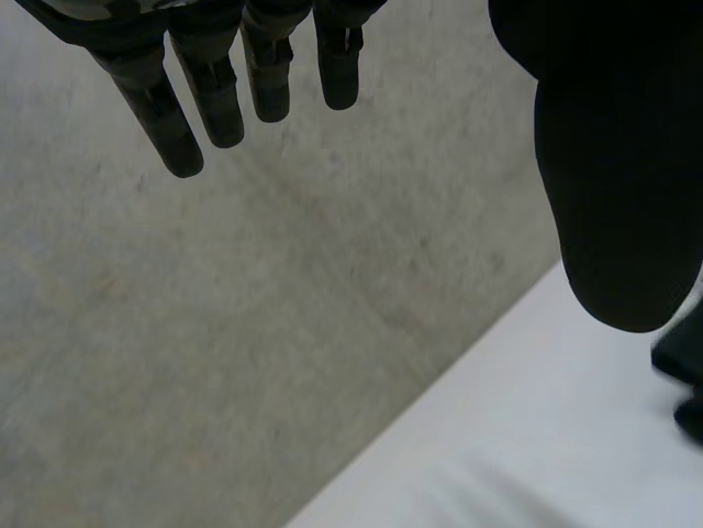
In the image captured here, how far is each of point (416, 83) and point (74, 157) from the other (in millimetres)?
517

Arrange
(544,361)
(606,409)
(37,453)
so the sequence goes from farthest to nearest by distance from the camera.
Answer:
(37,453) > (544,361) > (606,409)

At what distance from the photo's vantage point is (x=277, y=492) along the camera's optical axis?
23.14 inches

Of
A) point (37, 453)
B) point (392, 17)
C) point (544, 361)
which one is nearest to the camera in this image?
point (544, 361)

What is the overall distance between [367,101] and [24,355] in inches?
23.37

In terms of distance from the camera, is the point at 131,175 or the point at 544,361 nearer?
the point at 544,361

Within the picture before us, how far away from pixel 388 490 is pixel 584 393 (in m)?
0.23

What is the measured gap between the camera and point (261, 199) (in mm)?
626

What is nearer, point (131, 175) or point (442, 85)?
point (131, 175)

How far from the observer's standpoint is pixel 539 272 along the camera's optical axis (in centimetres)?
69.2

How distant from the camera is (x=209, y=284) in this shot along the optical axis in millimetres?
601

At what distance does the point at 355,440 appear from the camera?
61.3 centimetres

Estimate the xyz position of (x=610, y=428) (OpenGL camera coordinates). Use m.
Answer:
(0.187, -0.117, -0.310)

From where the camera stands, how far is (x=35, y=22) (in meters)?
0.60

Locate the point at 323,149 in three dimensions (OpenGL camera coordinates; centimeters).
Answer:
(-4.4, 17.9, -65.1)

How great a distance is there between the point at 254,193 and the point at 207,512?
440mm

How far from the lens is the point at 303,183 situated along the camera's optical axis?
0.64 meters

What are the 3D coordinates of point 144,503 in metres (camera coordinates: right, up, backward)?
(-0.272, -0.308, -0.558)

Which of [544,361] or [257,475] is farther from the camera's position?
[257,475]

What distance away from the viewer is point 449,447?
449 mm

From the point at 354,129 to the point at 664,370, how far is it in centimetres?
52.4

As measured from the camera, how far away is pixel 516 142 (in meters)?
0.71

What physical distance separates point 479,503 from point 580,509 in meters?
0.09
